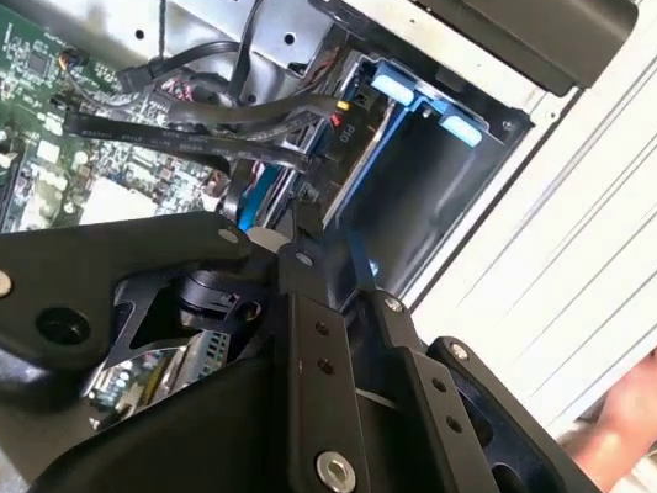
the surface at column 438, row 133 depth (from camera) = 28.0 cm
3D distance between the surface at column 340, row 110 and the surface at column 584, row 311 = 32.5 cm
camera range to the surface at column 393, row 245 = 26.0 cm
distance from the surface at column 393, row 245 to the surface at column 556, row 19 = 12.7 cm
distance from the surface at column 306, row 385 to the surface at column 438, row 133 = 23.1 cm
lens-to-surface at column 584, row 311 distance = 41.5 cm
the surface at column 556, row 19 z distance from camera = 16.6 cm
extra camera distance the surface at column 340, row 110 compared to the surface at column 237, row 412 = 11.6 cm
